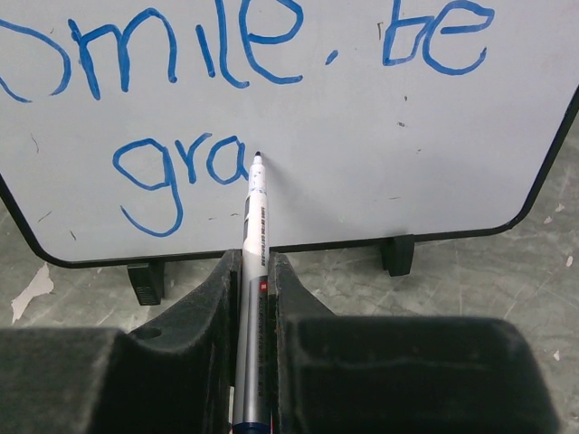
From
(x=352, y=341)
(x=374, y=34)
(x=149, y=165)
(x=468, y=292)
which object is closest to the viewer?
(x=352, y=341)

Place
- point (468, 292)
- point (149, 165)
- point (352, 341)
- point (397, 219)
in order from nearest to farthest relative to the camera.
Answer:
point (352, 341) < point (149, 165) < point (397, 219) < point (468, 292)

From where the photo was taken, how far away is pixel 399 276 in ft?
0.89

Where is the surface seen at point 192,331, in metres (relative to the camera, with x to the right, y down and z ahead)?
(-0.019, 0.023, 0.077)

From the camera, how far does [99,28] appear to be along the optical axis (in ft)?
0.51

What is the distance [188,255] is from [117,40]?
12.5 cm

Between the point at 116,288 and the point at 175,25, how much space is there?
171 mm

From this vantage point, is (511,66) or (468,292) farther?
(468,292)

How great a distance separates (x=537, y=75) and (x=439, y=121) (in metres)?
0.05

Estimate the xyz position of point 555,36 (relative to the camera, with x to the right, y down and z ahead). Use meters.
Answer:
(0.119, -0.081, 0.178)

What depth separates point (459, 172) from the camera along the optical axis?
0.22 metres

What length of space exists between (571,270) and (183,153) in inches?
10.89

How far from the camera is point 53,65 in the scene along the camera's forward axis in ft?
0.53

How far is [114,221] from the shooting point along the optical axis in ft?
0.71

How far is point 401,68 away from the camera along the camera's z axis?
18.0 centimetres

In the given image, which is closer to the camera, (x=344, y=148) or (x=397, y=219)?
(x=344, y=148)

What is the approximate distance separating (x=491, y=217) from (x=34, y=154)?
258 millimetres

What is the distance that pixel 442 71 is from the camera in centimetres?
18.3

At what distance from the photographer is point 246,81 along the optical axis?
0.18 metres

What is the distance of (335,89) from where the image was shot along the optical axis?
7.20 inches

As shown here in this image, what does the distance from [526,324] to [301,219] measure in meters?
0.17

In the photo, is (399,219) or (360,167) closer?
(360,167)

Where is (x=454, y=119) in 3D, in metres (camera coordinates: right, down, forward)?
(0.083, -0.049, 0.199)
